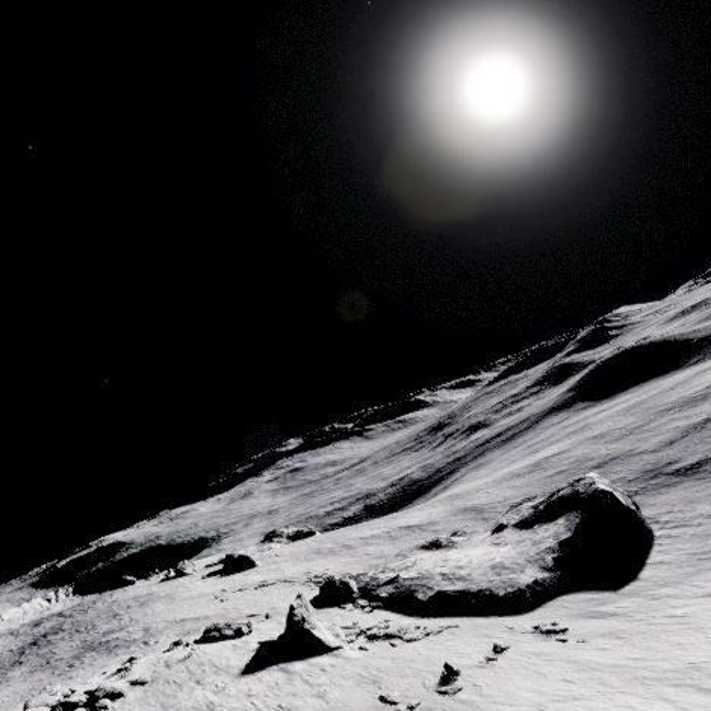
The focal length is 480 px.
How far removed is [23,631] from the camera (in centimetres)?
7374

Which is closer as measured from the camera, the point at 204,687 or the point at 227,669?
the point at 204,687

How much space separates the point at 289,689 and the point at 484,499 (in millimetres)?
59109

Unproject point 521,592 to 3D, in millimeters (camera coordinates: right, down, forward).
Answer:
(10928, 16140, 33285)

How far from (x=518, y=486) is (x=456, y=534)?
1038 inches

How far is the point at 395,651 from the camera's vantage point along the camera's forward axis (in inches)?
1028

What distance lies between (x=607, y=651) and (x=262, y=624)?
2257 centimetres

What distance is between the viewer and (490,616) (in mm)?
31895

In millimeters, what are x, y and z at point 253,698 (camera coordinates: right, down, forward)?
(-4768, 15781, 21410)

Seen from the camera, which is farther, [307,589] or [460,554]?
[307,589]

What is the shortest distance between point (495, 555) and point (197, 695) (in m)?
26.7

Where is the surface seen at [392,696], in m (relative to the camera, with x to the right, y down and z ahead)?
(1.44, 14.40, 20.12)

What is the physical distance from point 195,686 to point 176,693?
990 mm

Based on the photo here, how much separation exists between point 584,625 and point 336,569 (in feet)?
114

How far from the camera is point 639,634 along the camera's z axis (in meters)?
24.1

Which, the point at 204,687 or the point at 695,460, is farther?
the point at 695,460

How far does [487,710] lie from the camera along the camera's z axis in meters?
18.5

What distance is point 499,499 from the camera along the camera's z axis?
72.5 metres

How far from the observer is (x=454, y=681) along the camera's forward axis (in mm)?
21350

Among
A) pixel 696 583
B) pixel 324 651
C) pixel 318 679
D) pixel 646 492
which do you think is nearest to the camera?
pixel 318 679

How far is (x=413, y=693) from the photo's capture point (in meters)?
20.5

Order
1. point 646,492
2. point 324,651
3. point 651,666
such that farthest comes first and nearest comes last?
point 646,492 → point 324,651 → point 651,666

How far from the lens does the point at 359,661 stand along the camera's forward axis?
24792 millimetres
